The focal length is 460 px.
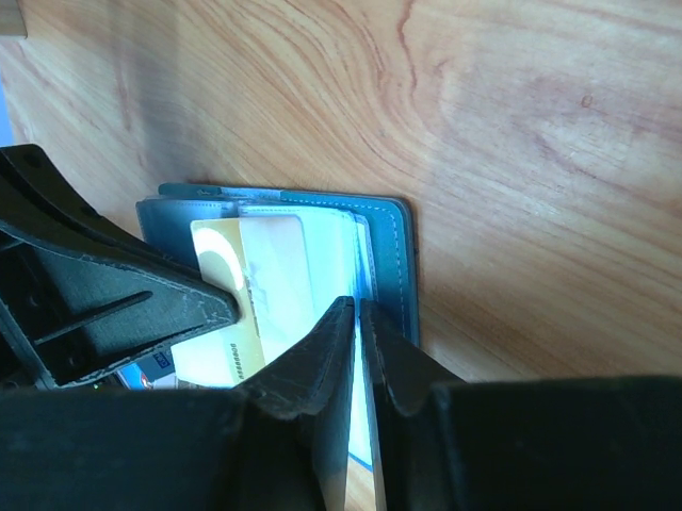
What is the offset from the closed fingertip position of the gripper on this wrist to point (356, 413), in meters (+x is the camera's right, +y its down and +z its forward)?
(0.004, 0.040, 0.016)

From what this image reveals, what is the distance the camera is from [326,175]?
6.02 inches

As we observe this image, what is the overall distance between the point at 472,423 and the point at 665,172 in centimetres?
7.6

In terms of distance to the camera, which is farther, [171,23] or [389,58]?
[171,23]

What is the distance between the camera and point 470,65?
105mm

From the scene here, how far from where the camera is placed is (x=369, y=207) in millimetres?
137

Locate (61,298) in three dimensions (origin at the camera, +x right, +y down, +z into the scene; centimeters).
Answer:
(-11.5, 1.8, 19.4)

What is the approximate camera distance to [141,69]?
0.24 meters

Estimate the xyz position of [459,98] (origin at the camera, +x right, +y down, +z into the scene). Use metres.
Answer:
(0.029, -0.038, 0.109)

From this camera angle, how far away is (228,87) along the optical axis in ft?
0.60

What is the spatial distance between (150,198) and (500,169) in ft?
0.55

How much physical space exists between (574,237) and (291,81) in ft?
0.34

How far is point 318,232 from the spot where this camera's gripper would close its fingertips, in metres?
0.03

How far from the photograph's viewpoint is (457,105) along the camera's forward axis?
0.361 ft

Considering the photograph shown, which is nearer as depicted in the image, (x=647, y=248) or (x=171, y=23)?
(x=647, y=248)

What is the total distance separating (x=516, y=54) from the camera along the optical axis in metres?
0.10

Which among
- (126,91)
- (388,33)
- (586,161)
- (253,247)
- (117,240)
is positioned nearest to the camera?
(586,161)

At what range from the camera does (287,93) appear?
0.16m

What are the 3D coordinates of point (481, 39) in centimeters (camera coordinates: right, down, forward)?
(3.2, -4.9, 10.1)

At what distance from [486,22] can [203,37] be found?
12.8 centimetres

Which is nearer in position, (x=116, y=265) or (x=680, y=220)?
(x=680, y=220)

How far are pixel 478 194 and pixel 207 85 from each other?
0.436 ft

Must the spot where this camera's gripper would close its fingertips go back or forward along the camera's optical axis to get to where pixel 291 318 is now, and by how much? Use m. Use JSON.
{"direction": "forward", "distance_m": 0.026}

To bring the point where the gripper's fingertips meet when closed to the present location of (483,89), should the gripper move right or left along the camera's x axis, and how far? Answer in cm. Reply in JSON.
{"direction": "right", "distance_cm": 3.1}

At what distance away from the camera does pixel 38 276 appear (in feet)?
0.63

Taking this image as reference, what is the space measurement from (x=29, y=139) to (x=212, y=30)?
1.275 feet

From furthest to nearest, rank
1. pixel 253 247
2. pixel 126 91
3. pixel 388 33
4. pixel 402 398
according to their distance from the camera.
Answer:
pixel 126 91 > pixel 253 247 > pixel 388 33 > pixel 402 398
